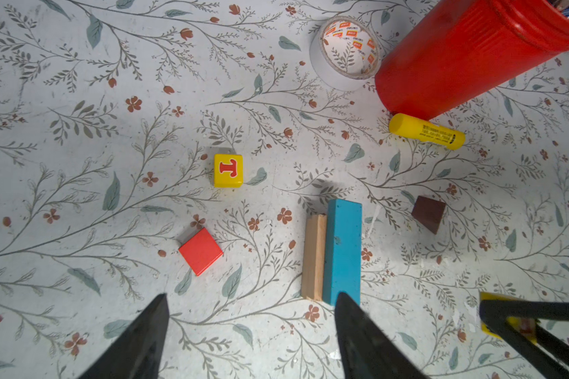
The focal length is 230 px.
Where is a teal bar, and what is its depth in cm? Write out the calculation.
Location: (342, 268)
Edge pixels: (325, 252), (360, 253)
Size in the image = sqrt((360 - 325)^2 + (253 - 252)^2) = 35 px
Actual size: about 3.3 cm
Depth = focal length * actual size / size in the image = 230 * 3.3 / 35 = 21.7 cm
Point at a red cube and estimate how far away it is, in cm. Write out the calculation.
Location: (200, 250)
Edge pixels: (190, 239), (211, 264)
Size in the image = sqrt((211 - 190)^2 + (264 - 239)^2) = 33 px
Actual size: about 3.0 cm
Depth = focal length * actual size / size in the image = 230 * 3.0 / 33 = 20.9 cm
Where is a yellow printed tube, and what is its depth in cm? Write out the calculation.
Location: (407, 126)
Edge pixels: (390, 121), (463, 144)
Size in the image = sqrt((463 - 390)^2 + (144 - 121)^2) = 77 px
Actual size: about 10.2 cm
Depth = focal length * actual size / size in the image = 230 * 10.2 / 77 = 30.5 cm
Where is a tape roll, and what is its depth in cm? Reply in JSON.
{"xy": [344, 52], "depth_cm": 32.5}
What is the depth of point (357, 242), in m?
0.216
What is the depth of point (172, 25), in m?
0.274
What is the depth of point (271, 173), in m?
0.260
